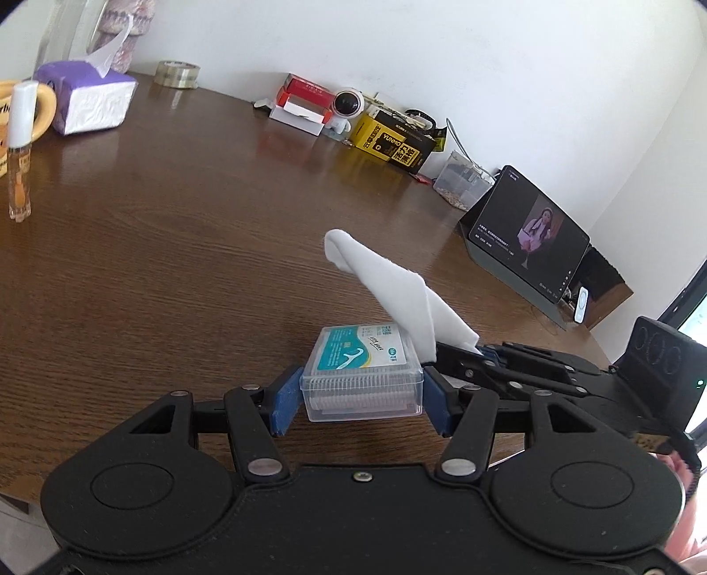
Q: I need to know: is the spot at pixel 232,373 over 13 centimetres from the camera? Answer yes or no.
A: yes
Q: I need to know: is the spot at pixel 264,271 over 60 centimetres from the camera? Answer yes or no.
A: no
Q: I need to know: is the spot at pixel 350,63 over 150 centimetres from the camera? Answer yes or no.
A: no
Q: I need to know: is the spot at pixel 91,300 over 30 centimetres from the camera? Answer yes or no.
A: no
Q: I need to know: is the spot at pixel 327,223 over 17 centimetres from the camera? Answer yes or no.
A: yes
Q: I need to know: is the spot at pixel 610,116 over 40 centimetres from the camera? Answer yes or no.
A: yes
